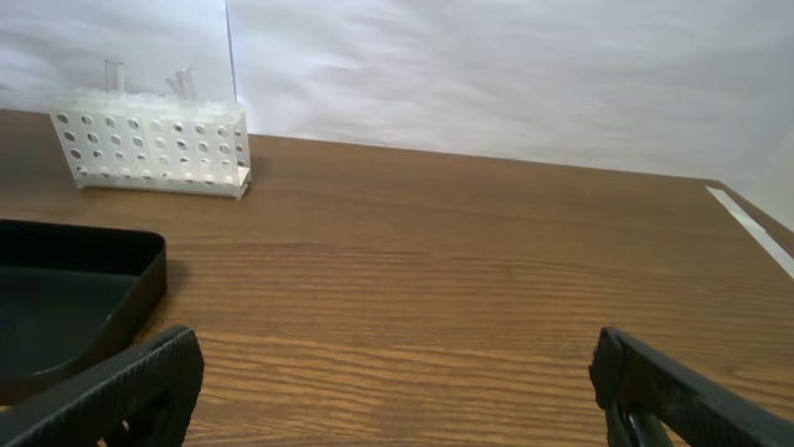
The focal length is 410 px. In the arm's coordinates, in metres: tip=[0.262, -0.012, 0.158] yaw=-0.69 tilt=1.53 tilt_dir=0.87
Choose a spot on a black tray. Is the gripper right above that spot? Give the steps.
Black tray: pixel (81, 272)
Spot straight below the gripper: below the picture
Gap right in the picture ≈ -0.250 m
Gap up in the picture ≈ 0.196 m
Picture right, in the arm's axes = (cos(yaw), sin(yaw)) = (cos(-0.69), sin(-0.69)) = (0.771, -0.637)
Picture up, in the arm's axes = (-sin(yaw), cos(yaw)) = (0.637, 0.771)
Move = gap right × picture right + gap up × picture up = -0.250 × (0.771, -0.637) + 0.196 × (0.637, 0.771) = (-0.068, 0.310) m
Target = tip + move = (0.262, -0.012) + (-0.068, 0.310) = (0.194, 0.298) m
Distance to move = √((-0.068)² + 0.310²) = 0.317 m
Lined up (within 0.02 m)? 0.317 ≥ 0.02, so no
